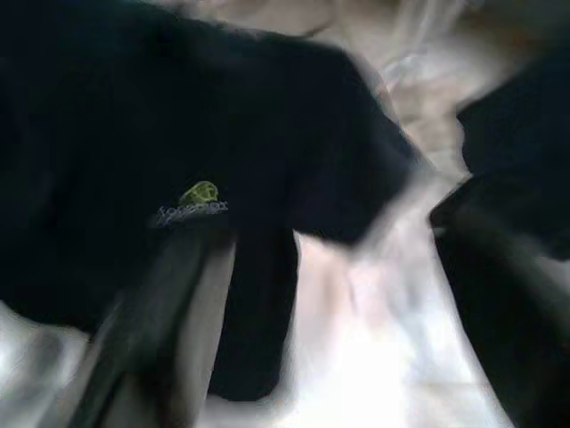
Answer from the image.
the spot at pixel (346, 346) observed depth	76 cm
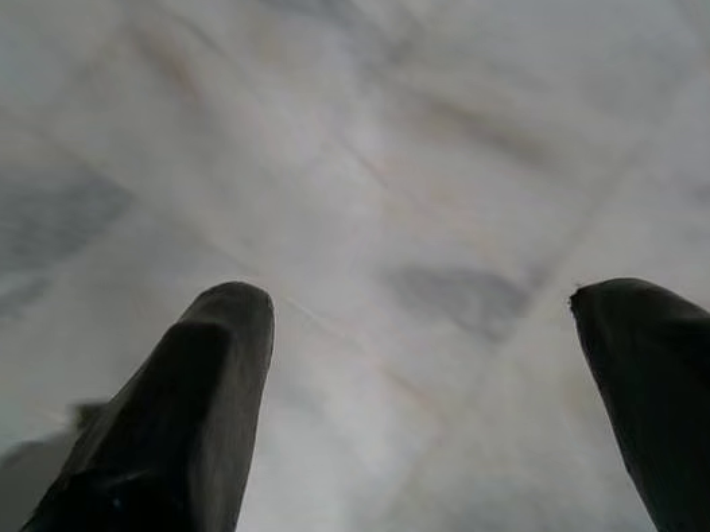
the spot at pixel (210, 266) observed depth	61 cm
